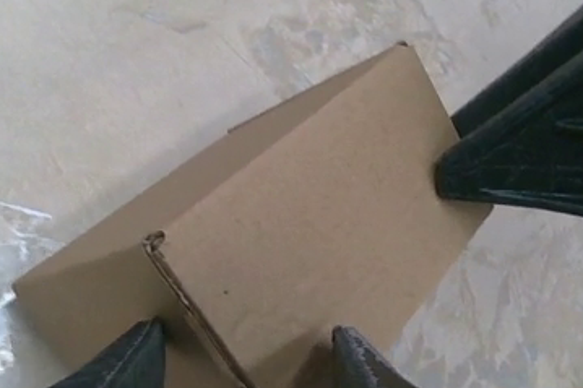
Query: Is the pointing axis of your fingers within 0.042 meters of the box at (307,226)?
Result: Yes.
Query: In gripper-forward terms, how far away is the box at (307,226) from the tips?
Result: Roughly 0.9 inches.
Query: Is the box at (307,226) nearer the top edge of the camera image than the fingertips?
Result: Yes.
